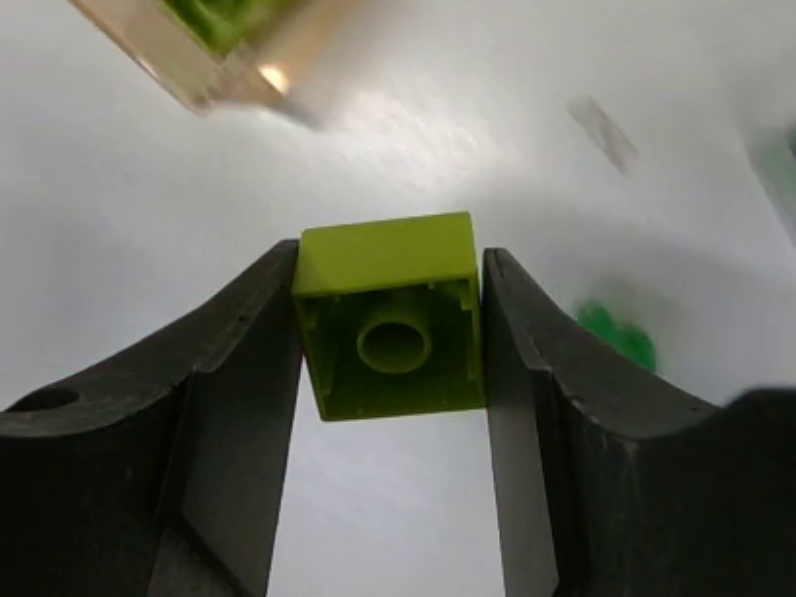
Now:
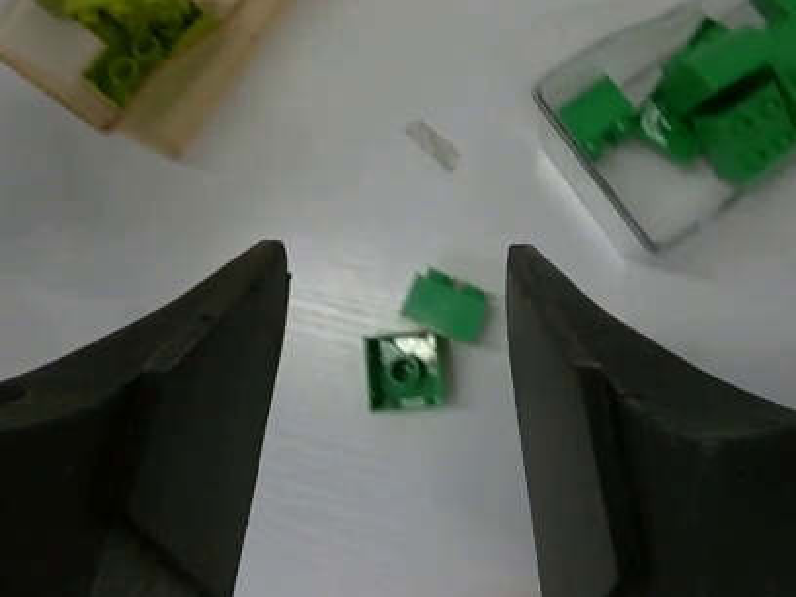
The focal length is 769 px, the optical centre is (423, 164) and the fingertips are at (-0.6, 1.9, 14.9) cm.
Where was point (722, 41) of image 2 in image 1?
out of view
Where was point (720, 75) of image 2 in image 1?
out of view
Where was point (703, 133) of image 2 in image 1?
out of view
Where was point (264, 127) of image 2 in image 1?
[386, 79]
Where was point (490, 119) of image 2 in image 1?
[687, 113]
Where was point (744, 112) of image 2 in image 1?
out of view
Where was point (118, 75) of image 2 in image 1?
[203, 0]
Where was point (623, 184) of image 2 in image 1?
out of view
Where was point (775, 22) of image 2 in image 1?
out of view
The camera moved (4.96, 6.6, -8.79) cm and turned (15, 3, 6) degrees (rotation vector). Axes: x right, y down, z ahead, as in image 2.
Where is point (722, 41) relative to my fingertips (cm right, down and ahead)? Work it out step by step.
Match in image 1: out of view, so can't triangulate
Estimated depth ≈ 30.2 cm
Right of the camera ≈ 11.9 cm
Down from the camera ≈ -4.8 cm
From the fingertips = (right, down, depth) − fingertips = (11.9, -4.8, 30.2) − (-0.6, 1.9, 14.9) = (12.5, -6.7, 15.3) cm
Between the fingers? no
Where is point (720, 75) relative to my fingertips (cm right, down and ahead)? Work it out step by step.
Match in image 1: out of view, so can't triangulate
Estimated depth ≈ 29.2 cm
Right of the camera = (x − centre x) × depth / focal length = (720 − 423) × 29.2 / 769 = 11.3 cm
Down from the camera = (y − centre y) × depth / focal length = (75 − 164) × 29.2 / 769 = -3.4 cm
From the fingertips = (right, down, depth) − fingertips = (11.3, -3.4, 29.2) − (-0.6, 1.9, 14.9) = (11.9, -5.3, 14.3) cm
Between the fingers? no
